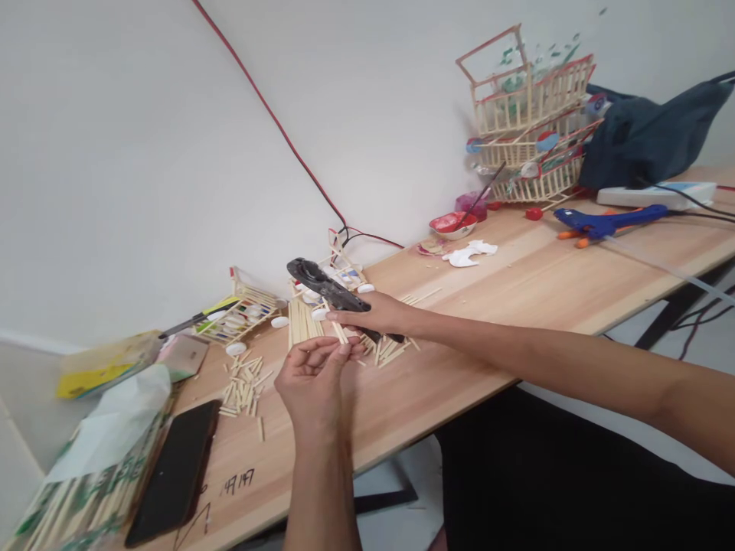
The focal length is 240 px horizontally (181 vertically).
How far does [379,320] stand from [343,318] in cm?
4.6

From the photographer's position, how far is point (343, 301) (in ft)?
0.979

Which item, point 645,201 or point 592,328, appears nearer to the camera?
point 592,328

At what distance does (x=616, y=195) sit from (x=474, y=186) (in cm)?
24.6

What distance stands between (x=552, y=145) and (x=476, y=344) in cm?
39.3

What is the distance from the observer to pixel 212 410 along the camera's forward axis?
39.4 cm

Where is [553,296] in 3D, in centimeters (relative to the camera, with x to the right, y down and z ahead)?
(25.3, 3.8, 30.6)

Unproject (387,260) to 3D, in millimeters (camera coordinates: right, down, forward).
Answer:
(47, -46, 558)

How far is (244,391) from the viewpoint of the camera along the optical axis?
408 mm

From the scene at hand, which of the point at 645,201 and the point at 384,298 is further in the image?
the point at 645,201

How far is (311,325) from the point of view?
1.522 feet

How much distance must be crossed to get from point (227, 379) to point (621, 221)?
72.1 centimetres

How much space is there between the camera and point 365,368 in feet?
1.125

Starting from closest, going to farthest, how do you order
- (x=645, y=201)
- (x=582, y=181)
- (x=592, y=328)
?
1. (x=592, y=328)
2. (x=645, y=201)
3. (x=582, y=181)

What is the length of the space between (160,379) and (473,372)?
511 millimetres

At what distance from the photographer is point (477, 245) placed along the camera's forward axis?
0.439 meters

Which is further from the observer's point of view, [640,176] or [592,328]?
[640,176]

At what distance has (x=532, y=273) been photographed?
35.4cm

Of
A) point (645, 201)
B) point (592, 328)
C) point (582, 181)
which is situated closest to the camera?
point (592, 328)

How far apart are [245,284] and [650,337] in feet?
3.103

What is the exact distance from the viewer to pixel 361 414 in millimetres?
295

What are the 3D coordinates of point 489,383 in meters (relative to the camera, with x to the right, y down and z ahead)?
(0.137, 0.161, 0.261)

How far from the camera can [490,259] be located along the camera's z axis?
1.358ft
